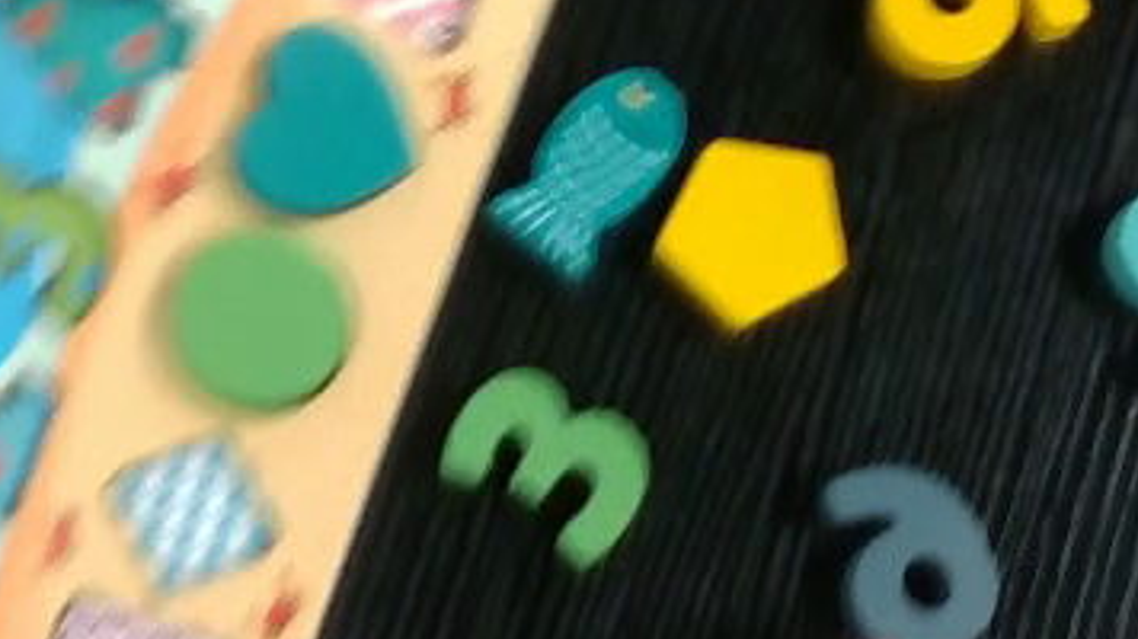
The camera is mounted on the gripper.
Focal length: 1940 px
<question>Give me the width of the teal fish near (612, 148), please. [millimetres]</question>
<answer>22mm.</answer>
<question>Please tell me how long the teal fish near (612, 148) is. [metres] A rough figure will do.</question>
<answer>0.04m.</answer>
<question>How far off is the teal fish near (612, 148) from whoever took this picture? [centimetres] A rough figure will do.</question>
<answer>37cm.</answer>
